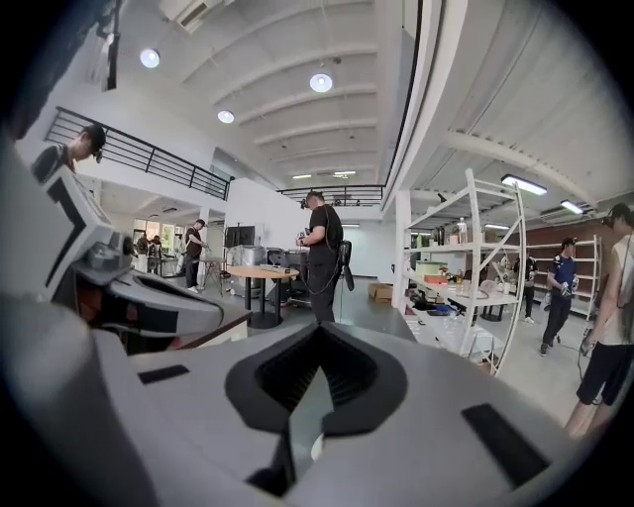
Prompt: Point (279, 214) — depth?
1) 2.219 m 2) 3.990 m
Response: 2

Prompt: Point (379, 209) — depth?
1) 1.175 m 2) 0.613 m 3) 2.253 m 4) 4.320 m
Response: 4

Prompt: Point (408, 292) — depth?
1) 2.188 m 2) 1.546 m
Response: 1

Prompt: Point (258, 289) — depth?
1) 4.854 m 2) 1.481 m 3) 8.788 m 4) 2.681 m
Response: 4

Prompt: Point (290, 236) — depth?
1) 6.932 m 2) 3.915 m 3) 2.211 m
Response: 2

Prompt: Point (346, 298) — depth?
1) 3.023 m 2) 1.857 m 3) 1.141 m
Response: 1

